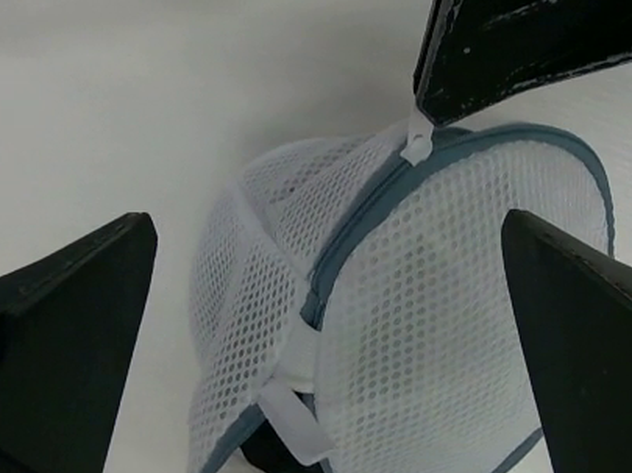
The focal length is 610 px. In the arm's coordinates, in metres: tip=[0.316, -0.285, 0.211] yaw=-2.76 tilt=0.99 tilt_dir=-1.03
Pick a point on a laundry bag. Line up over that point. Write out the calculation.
Laundry bag: at (364, 395)
Where the gripper would land: (362, 225)
Error right in the picture ≈ -0.003 m
Error up in the picture ≈ -0.058 m
Picture right, in the arm's axes = (cos(yaw), sin(yaw)) = (cos(-2.76), sin(-2.76)) = (-0.928, -0.372)
Picture up, in the arm's axes = (-sin(yaw), cos(yaw)) = (0.372, -0.928)
Move = error right × picture right + error up × picture up = -0.003 × (-0.928, -0.372) + (-0.058) × (0.372, -0.928) = (-0.019, 0.055) m
Target = tip + move = (0.316, -0.285) + (-0.019, 0.055) = (0.297, -0.230) m
Length of the move = √((-0.019)² + 0.055²) = 0.058 m
Lined up before the move (within 0.02 m)? 0.058 ≥ 0.02, so no
